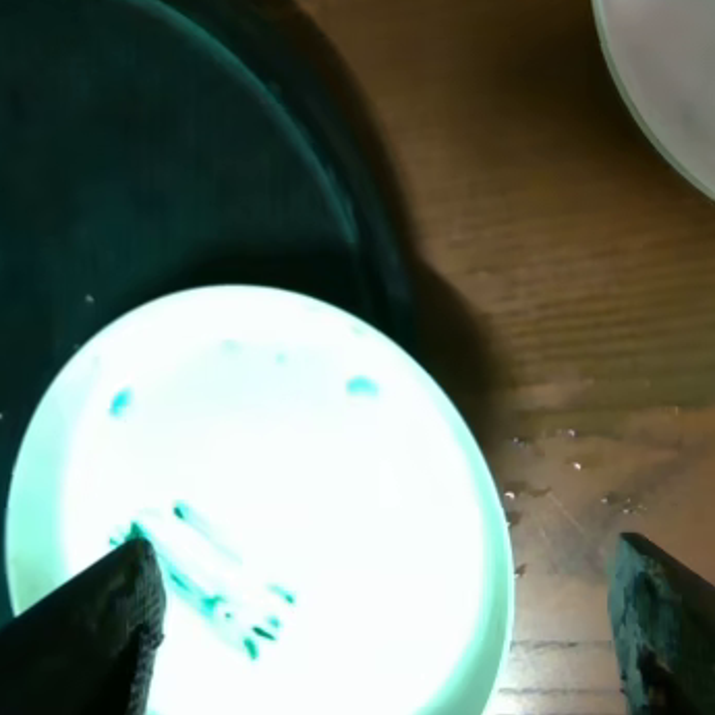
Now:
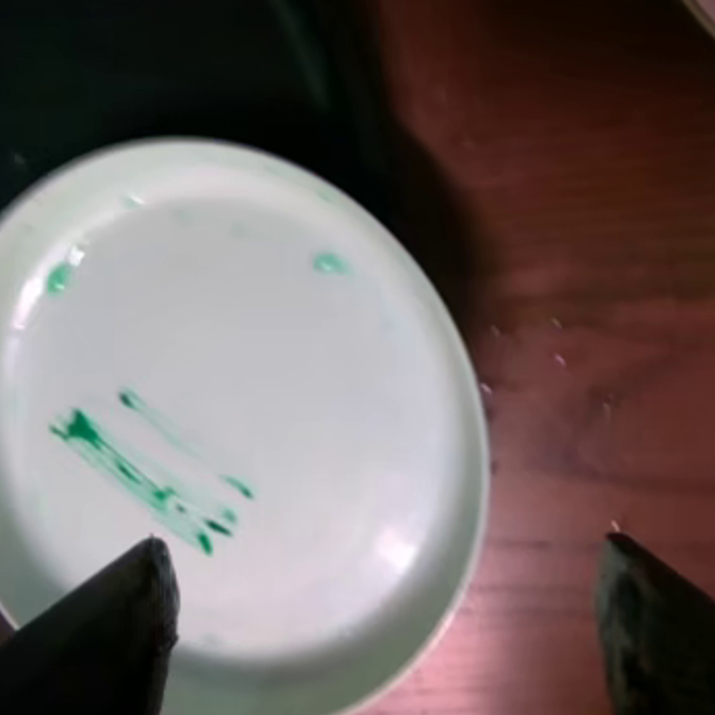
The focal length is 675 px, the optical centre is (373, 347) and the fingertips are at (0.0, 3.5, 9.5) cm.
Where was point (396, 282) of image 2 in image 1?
[421, 401]
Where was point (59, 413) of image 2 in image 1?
[118, 525]
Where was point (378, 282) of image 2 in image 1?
[405, 401]
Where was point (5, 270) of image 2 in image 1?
[76, 395]
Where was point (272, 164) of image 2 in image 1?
[312, 305]
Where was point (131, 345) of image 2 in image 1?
[184, 461]
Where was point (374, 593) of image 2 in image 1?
[412, 694]
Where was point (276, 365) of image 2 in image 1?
[315, 479]
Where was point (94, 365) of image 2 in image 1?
[149, 479]
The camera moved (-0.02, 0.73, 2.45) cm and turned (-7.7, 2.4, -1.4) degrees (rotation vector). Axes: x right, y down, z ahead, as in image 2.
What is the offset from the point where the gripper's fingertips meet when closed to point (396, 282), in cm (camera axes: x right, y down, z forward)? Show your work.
In image 1: (421, 401)
Lens distortion: small
Corrected for the turn = (421, 401) rotated by (7.7, -2.4, 1.4) degrees = (392, 311)
Parallax in y = 311 - 282 = 29 px
Pixels from centre = 311 - 347 = -36 px
Depth = (focal length * move down - pixels from centre * move ahead) / parallax = (675 * 0.73 - (-36) * 2.45) / 29 = (492.75 - (-88.2)) / 29 = 580.95 / 29 = 20.0 cm
Right of the camera = (x - centre x) * depth / focal length = (396 - 373) * 20.0 / 675 = 0.7 cm
Down from the camera = (y - centre y) * depth / focal length = (282 - 347) * 20.0 / 675 = -1.9 cm
From the fingertips = (right, down, depth) - fingertips = (0.7, -1.9, 20.0) - (0.0, 3.5, 9.5) = (0.7, -5.4, 10.5) cm
Would the fingertips close on that exact spot? no
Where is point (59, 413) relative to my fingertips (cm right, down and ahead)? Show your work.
In image 1: (118, 525)
Lens distortion: small
Corrected for the turn = (118, 525) rotated by (7.7, -2.4, 1.4) degrees = (89, 426)
Parallax in x = 89 - 59 = 30 px
Pixels from centre = 89 - 373 = -284 px
Depth = (focal length * move right - pixels from centre * move ahead) / parallax = (675 * (-0.02) - (-284) * 2.45) / 30 = (-13.5 - (-695.8)) / 30 = 682.3 / 30 = 22.7 cm
Right of the camera = (x - centre x) * depth / focal length = (59 - 373) * 22.7 / 675 = -10.6 cm
Down from the camera = (y - centre y) * depth / focal length = (413 - 347) * 22.7 / 675 = 2.2 cm
From the fingertips = (right, down, depth) - fingertips = (-10.6, 2.2, 22.7) - (0.0, 3.5, 9.5) = (-10.6, -1.3, 13.2) cm
Would the fingertips close on that exact spot? no
